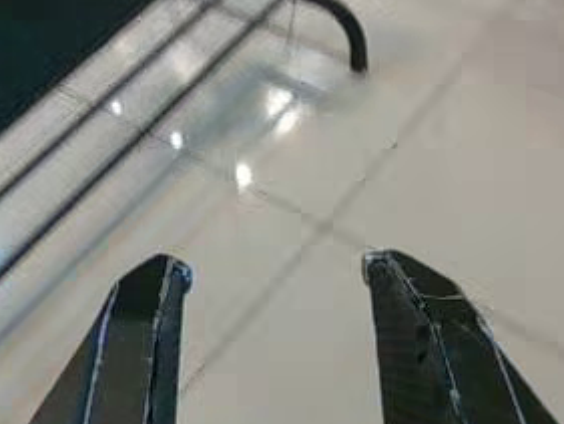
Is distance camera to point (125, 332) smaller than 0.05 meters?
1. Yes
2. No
2
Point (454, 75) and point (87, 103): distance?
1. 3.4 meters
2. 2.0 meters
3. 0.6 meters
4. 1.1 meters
3
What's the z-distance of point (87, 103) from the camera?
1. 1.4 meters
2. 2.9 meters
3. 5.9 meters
1
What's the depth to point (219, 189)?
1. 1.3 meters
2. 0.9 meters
1
